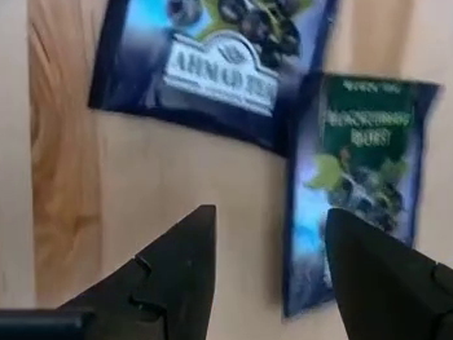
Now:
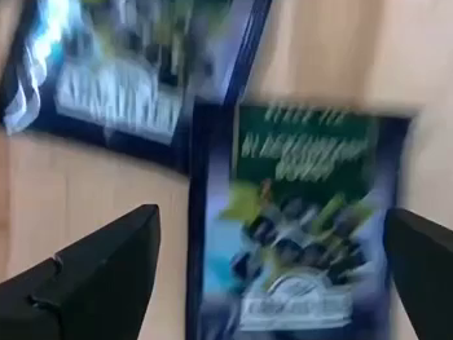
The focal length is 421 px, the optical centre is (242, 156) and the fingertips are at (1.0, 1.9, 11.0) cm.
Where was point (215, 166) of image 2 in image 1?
[308, 135]
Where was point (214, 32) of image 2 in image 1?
[303, 6]
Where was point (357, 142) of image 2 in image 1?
[404, 109]
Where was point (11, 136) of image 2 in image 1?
[98, 114]
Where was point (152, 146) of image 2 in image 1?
[257, 120]
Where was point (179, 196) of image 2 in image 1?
[276, 168]
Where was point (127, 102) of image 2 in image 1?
[233, 75]
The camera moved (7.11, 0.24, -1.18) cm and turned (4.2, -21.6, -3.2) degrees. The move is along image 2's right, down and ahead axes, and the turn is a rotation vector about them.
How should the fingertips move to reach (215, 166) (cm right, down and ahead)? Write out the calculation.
Same point in image 1: (308, 135)
Lens distortion: small
Without the rotation = (308, 135) rotated by (-4.2, 21.6, 3.2) degrees = (490, 175)
Parallax in x = 490 - 215 = 275 px
Pixels from centre = 490 - 242 = 248 px
Depth = (focal length * move right - pixels from centre * move ahead) / parallax = (421 * 7.11 - 248 * (-1.18)) / 275 = (2993.31 - (-292.64)) / 275 = 3285.95 / 275 = 11.9 cm
Right of the camera = (x - centre x) * depth / focal length = (215 - 242) * 11.9 / 421 = -0.8 cm
Down from the camera = (y - centre y) * depth / focal length = (166 - 156) * 11.9 / 421 = 0.3 cm
Offset = (right, down, depth) - fingertips = (-0.8, 0.3, 11.9) - (1.0, 1.9, 11.0) = (-1.8, -1.6, 0.9) cm
Would the fingertips close on that exact spot? maybe
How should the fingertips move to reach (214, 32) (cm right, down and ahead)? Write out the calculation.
Same point in image 1: (303, 6)
Lens distortion: small
Without the rotation = (303, 6) rotated by (-4.2, 21.6, 3.2) degrees = (489, 30)
Parallax in x = 489 - 214 = 275 px
Pixels from centre = 489 - 242 = 247 px
Depth = (focal length * move right - pixels from centre * move ahead) / parallax = (421 * 7.11 - 247 * (-1.18)) / 275 = (2993.31 - (-291.46)) / 275 = 3284.77 / 275 = 11.9 cm
Right of the camera = (x - centre x) * depth / focal length = (214 - 242) * 11.9 / 421 = -0.8 cm
Down from the camera = (y - centre y) * depth / focal length = (32 - 156) * 11.9 / 421 = -3.5 cm
Offset = (right, down, depth) - fingertips = (-0.8, -3.5, 11.9) - (1.0, 1.9, 11.0) = (-1.8, -5.4, 0.9) cm
Would the fingertips close on that exact spot? no
